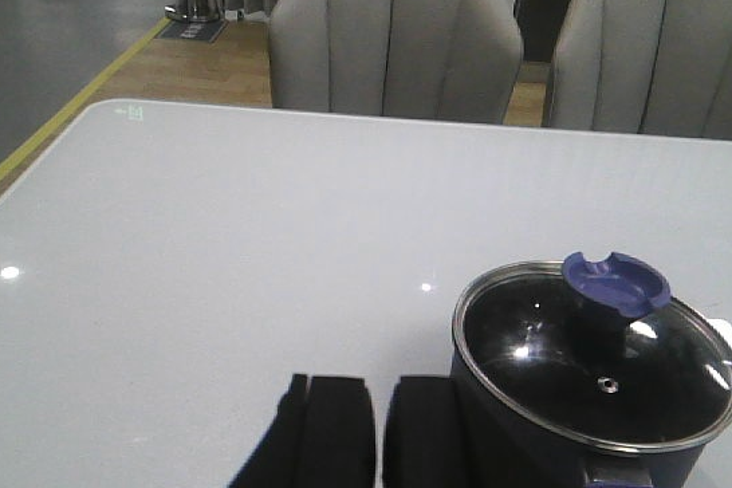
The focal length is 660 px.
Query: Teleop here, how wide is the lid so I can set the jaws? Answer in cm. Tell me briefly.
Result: Close to 11.1 centimetres.
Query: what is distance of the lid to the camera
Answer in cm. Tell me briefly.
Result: 38.0 centimetres from the camera.
